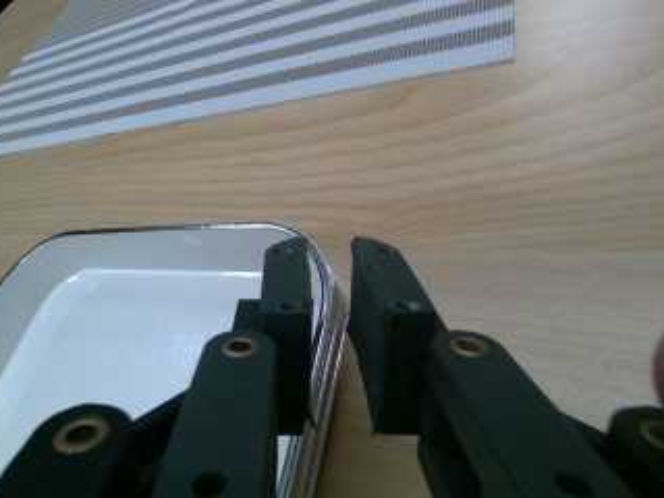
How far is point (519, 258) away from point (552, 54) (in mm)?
92

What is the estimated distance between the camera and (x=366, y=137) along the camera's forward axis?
0.630 ft

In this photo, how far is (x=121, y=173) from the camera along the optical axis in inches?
9.68

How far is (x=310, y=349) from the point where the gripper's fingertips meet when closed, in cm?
3.9

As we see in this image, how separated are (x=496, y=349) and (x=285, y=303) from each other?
1.33 inches

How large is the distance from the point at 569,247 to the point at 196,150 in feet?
0.580

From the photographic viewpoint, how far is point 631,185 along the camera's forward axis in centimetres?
14.2

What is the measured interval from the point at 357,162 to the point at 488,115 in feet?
0.170

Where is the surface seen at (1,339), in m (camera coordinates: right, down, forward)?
(-0.133, 0.036, 0.169)

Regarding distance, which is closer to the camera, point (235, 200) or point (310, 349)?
point (310, 349)

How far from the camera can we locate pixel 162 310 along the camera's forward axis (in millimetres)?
170

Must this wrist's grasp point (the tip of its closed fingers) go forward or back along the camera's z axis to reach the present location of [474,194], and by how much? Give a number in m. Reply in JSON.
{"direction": "forward", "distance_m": 0.046}

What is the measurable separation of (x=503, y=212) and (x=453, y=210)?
16 millimetres

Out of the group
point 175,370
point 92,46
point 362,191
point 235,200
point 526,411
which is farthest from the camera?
point 92,46

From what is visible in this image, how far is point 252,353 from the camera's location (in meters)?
0.066

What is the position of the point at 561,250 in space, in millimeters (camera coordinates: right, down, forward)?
(67, 0, 138)

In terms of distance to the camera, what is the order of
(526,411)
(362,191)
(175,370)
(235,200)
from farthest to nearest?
(235,200) → (362,191) → (175,370) → (526,411)

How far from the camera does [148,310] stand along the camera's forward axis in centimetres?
17.3

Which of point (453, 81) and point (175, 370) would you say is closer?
point (175, 370)

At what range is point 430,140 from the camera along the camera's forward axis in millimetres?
179

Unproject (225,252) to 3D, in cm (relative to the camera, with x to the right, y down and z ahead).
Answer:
(-4.0, 0.1, 16.5)

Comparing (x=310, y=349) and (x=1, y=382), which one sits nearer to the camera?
(x=310, y=349)

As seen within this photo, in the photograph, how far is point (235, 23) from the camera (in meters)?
0.294

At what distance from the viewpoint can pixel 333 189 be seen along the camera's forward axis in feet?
0.598

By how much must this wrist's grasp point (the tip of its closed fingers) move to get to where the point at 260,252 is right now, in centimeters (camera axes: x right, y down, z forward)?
(-2.4, -0.5, 4.7)

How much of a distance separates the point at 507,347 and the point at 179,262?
0.396 ft

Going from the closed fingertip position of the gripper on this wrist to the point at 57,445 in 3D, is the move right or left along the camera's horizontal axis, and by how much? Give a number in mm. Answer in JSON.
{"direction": "left", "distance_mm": 30}
